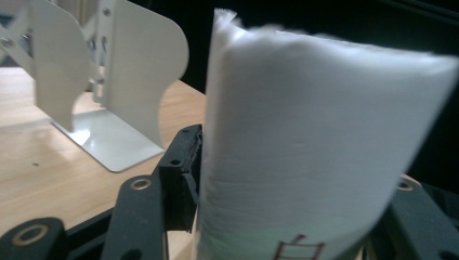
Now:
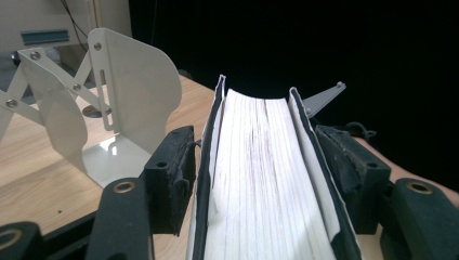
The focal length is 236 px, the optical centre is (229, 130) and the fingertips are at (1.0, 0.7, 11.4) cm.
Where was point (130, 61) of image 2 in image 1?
[137, 30]
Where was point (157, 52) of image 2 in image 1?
[170, 23]
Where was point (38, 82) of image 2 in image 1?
[44, 27]
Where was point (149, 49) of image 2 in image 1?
[161, 19]
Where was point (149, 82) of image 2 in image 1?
[153, 54]
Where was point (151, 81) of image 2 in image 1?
[155, 53]
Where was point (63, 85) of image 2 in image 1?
[77, 26]
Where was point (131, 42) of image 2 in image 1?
[142, 12]
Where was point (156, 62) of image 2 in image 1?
[165, 34]
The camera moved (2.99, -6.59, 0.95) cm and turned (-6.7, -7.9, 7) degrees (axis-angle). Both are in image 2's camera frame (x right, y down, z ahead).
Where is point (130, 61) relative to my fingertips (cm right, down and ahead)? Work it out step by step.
Match in image 1: (137, 30)
Lens distortion: small
Corrected for the turn = (137, 30) rotated by (6.7, 7.9, -7) degrees = (156, 12)
Parallax in y = 12 - 61 = -49 px
Pixels from centre = 12 - 130 = -118 px
Depth = (focal length * move down - pixels from centre * move ahead) / parallax = (236 * (-6.59) - (-118) * 0.95) / (-49) = (-1555.24 - (-112.1)) / (-49) = -1443.14 / (-49) = 29.5 cm
Right of the camera ≈ -12.6 cm
Down from the camera ≈ -8.7 cm
From the fingertips = (right, down, depth) - fingertips = (-12.6, -8.7, 29.5) - (1.0, 0.7, 11.4) = (-13.6, -9.4, 18.1) cm
Between the fingers? no
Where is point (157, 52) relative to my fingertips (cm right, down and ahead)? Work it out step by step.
Match in image 1: (170, 23)
Lens distortion: small
Corrected for the turn = (170, 23) rotated by (6.7, 7.9, -7) degrees = (187, -2)
Parallax in y = -2 - 52 = -54 px
Pixels from centre = -2 - 130 = -132 px
Depth = (focal length * move down - pixels from centre * move ahead) / parallax = (236 * (-6.59) - (-132) * 0.95) / (-54) = (-1555.24 - (-125.4)) / (-54) = -1429.84 / (-54) = 26.5 cm
Right of the camera = (x - centre x) * depth / focal length = (157 - 229) * 26.5 / 236 = -8.1 cm
Down from the camera = (y - centre y) * depth / focal length = (52 - 130) * 26.5 / 236 = -8.8 cm
From the fingertips = (right, down, depth) - fingertips = (-8.1, -8.8, 26.5) - (1.0, 0.7, 11.4) = (-9.1, -9.5, 15.1) cm
Between the fingers? no
